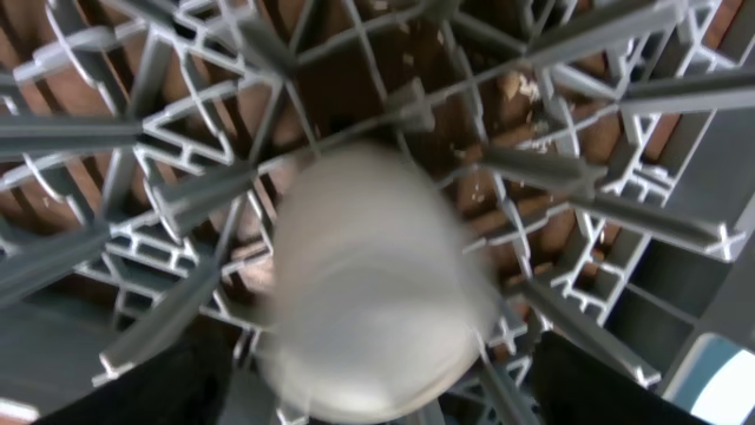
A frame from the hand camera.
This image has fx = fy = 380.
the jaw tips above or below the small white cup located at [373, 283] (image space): Below.
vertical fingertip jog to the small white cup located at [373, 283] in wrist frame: 1 centimetre up.
